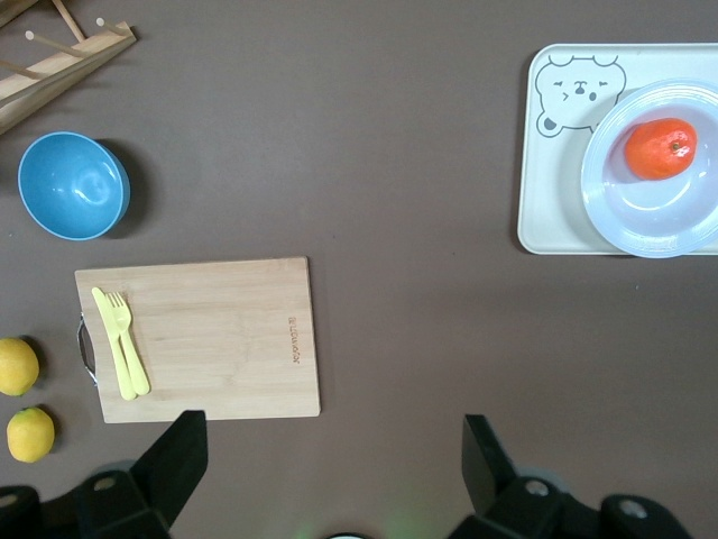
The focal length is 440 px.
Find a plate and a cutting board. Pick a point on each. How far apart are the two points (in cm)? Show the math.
Plate: pixel (664, 218), depth ≈ 58.7 cm
Cutting board: pixel (222, 330), depth ≈ 62.1 cm
Offset in the image plane ≈ 63.2 cm
Depth offset = 62.1 − 58.7 = 3.4 cm
Distance = √(offset in the image plane² + depth offset²) = √(63.2² + 3.4²) = 63.3 cm
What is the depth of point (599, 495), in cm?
67.5
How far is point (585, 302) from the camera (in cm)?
61.4
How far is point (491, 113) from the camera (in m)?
0.57
